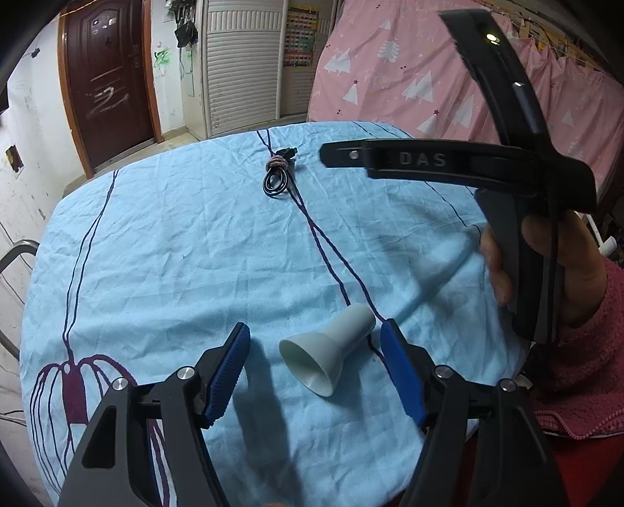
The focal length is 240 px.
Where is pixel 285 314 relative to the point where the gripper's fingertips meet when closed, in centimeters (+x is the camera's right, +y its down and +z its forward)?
(-1.6, -0.7, 0.5)

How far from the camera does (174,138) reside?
1874 mm

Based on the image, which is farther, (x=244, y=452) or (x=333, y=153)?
(x=333, y=153)

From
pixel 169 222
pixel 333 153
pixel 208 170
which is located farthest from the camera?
pixel 208 170

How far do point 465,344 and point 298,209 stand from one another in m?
0.164

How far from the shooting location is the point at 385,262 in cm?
16.9

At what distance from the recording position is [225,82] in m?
1.405

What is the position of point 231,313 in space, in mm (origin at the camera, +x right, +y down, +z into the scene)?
(-48, 28, 131)

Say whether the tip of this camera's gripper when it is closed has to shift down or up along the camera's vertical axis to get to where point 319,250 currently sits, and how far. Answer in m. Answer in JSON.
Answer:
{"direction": "up", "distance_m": 0.046}

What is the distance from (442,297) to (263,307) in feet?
0.402

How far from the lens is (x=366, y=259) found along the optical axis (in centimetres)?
16.8

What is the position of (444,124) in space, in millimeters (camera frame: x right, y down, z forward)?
(733, -793, 1027)

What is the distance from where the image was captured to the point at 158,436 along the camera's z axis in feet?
0.259

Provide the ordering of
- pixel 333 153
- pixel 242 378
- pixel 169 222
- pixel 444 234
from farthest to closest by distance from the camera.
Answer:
pixel 444 234
pixel 169 222
pixel 333 153
pixel 242 378

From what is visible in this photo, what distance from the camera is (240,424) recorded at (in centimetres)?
9.4

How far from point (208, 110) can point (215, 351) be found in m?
2.069

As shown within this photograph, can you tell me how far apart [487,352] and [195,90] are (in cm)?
222.1

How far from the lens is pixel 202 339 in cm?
11.9

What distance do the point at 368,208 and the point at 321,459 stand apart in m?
0.194

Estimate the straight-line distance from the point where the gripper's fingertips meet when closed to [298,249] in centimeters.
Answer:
6.0

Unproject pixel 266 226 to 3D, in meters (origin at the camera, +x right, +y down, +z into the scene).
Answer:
(-0.036, -0.030, 0.179)

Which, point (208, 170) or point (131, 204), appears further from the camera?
point (208, 170)

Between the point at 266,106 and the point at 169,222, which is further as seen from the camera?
the point at 266,106

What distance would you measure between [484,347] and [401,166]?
0.438ft

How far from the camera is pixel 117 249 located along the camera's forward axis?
147 millimetres

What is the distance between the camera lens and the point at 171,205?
0.603ft

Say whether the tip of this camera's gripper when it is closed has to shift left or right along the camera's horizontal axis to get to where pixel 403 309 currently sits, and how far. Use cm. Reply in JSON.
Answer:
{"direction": "right", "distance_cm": 5.8}
